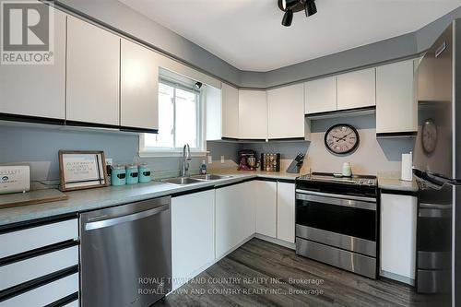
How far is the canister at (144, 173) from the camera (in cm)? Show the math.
Endpoints: (144, 163), (144, 182)
Real size: about 18.8 cm
Size in the image = 182 - 163 = 19 px
Focal length: about 200 px
Depth = focal length * real size / size in the image = 200 * 18.8 / 19 = 197.9 cm
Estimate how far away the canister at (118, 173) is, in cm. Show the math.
Endpoints: (118, 164), (118, 185)
Real size: about 19.1 cm
Size in the image = 185 - 164 = 21 px
Depth = focal length * real size / size in the image = 200 * 19.1 / 21 = 181.9 cm
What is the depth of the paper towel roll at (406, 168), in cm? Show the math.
Endpoints: (407, 152), (406, 181)
Real size: about 30.8 cm
Size in the image = sqrt((407 - 406)^2 + (181 - 152)^2) = 29 px
Depth = focal length * real size / size in the image = 200 * 30.8 / 29 = 212.4 cm
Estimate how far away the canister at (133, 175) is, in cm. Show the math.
Endpoints: (132, 164), (132, 184)
Real size: about 19.0 cm
Size in the image = 184 - 164 = 20 px
Depth = focal length * real size / size in the image = 200 * 19.0 / 20 = 190.0 cm
